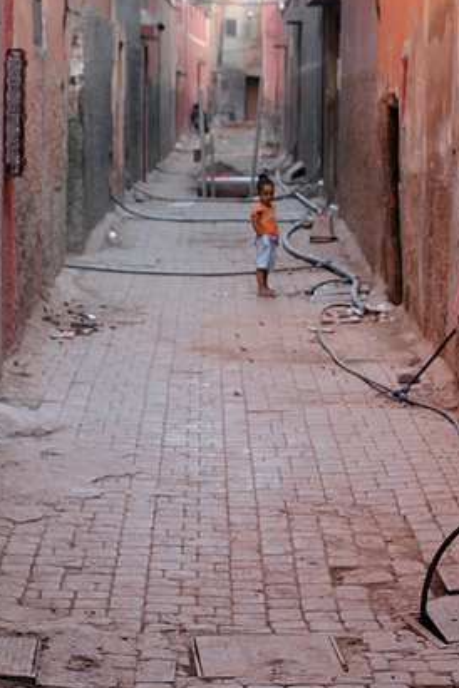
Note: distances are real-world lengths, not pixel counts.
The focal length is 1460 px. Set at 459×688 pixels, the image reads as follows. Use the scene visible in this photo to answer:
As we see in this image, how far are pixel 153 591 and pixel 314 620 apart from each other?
0.78 m

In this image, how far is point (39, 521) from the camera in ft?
25.4

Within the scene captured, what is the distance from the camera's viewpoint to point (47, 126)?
48.2 ft

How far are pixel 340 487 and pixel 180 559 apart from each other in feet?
5.41

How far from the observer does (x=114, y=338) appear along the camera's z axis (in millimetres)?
13568

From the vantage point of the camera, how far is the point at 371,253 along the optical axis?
17928 millimetres

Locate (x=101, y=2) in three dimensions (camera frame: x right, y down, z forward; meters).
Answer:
(-1.91, -5.09, 21.61)

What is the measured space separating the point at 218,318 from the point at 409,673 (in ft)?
30.4

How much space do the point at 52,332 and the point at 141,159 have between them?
1913 cm

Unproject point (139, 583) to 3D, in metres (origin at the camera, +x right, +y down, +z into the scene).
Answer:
(-0.41, 1.10, 6.82)

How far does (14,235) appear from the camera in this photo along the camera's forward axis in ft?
37.0

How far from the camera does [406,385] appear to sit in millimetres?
11067

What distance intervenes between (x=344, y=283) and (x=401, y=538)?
9.65 m

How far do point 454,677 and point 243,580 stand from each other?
1384 millimetres

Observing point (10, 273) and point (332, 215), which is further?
point (332, 215)

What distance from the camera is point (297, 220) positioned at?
2451cm

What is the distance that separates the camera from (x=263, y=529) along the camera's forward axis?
7692mm

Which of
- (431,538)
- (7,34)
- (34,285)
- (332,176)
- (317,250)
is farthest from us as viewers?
(332,176)

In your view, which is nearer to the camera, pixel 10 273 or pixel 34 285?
pixel 10 273

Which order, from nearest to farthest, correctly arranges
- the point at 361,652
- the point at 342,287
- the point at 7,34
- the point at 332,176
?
the point at 361,652, the point at 7,34, the point at 342,287, the point at 332,176

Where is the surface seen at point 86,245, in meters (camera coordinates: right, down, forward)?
(-1.90, -1.31, 19.37)

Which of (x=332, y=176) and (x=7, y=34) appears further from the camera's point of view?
(x=332, y=176)

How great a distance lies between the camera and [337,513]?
802 cm
